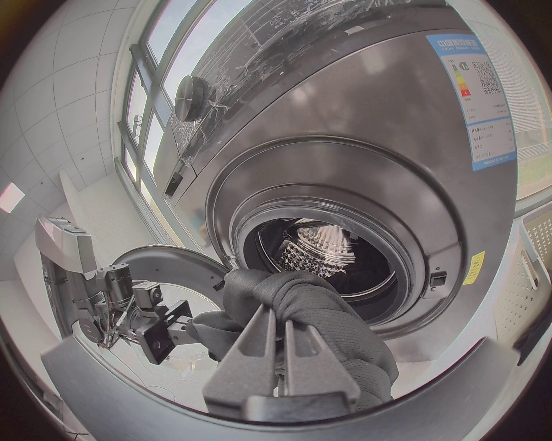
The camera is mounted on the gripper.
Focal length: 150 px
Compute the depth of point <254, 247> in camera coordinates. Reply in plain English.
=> Maybe 33.8 cm.
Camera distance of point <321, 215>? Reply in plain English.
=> Around 16.0 cm.
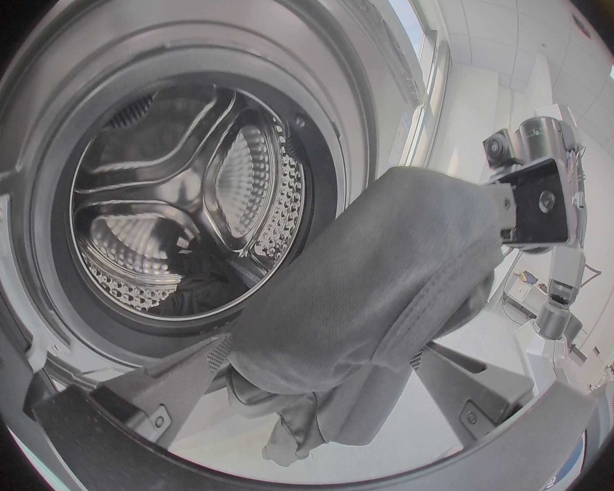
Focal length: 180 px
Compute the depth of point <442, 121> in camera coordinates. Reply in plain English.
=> Maybe 149.7 cm.
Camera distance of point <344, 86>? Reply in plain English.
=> Around 13.8 cm.
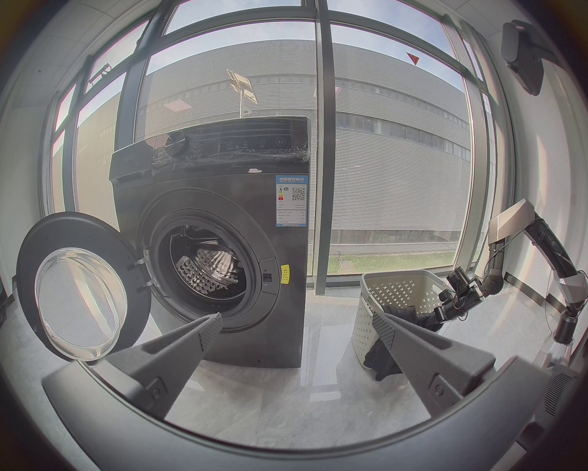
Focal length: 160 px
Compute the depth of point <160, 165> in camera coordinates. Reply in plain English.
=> Maybe 28.8 cm.
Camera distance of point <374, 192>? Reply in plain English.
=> Around 97.2 cm.
